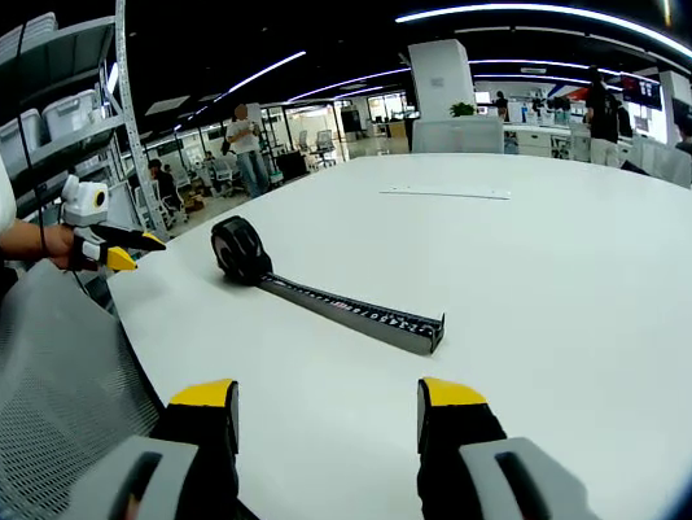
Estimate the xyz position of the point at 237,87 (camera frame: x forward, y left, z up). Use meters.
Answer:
(4.482, 2.159, 3.518)

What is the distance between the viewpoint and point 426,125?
112.1cm

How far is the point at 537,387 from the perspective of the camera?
143mm

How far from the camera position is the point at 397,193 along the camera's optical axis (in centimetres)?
59.5

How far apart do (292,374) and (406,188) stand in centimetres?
52.0

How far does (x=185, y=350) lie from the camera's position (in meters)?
0.241

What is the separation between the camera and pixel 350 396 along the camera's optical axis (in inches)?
6.99

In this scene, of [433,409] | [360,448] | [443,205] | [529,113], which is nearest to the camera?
[433,409]

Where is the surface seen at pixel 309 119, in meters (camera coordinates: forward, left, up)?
(5.116, 0.733, 2.887)

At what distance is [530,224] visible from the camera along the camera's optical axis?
13.83 inches

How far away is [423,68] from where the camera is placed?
4067 mm

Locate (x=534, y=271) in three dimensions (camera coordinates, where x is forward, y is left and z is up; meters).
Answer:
(0.255, -0.211, -0.014)

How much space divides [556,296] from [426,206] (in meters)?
0.311

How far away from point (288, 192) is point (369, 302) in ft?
2.053

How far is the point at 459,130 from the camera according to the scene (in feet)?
3.363

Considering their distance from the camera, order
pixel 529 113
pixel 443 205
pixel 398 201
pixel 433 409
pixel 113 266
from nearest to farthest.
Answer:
pixel 433 409, pixel 113 266, pixel 443 205, pixel 398 201, pixel 529 113

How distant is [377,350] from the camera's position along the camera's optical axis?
213mm

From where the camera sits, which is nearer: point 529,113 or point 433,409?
point 433,409

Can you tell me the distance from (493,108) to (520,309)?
18.690ft

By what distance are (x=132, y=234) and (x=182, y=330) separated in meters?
0.203

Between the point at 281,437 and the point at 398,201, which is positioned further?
the point at 398,201

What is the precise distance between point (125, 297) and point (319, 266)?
37.1cm

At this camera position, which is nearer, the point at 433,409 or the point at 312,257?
the point at 433,409
